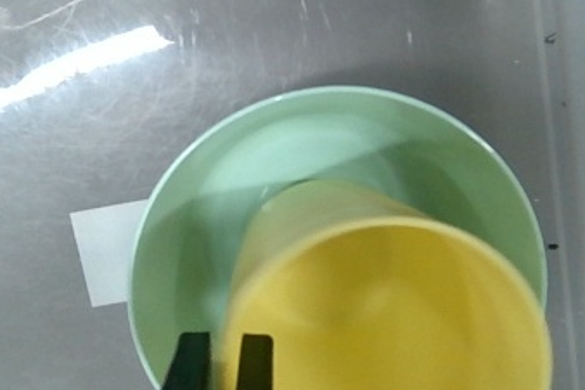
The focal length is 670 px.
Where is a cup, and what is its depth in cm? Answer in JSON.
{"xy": [400, 321], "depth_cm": 21.3}
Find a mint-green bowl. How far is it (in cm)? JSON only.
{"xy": [381, 139], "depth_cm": 22.6}
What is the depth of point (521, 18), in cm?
22.5
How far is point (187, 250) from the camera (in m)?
0.23
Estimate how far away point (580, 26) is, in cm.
21.5
